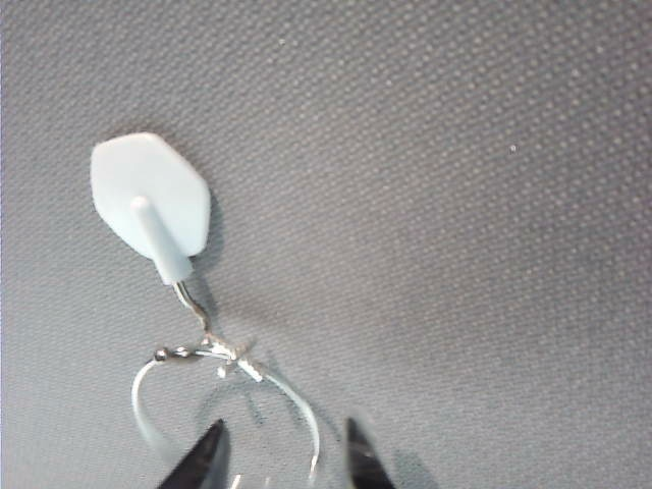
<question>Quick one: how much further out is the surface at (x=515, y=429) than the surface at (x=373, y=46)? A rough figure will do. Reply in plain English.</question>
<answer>32 mm, approximately.</answer>
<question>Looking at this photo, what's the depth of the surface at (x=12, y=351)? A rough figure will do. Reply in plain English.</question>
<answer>164 mm.</answer>
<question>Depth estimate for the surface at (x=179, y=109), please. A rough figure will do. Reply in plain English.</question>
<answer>Roughly 95 mm.</answer>
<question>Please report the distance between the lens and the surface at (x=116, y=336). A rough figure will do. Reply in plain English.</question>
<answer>141 mm.</answer>
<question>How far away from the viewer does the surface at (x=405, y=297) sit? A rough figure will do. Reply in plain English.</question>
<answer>101 mm from the camera.</answer>
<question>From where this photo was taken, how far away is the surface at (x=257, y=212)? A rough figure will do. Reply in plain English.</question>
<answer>Roughly 102 mm.</answer>
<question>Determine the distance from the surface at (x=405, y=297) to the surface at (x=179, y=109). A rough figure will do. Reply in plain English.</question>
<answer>Close to 62 mm.</answer>
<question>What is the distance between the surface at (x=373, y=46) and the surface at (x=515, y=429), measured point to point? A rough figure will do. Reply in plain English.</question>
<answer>Best guess: 91 mm.</answer>
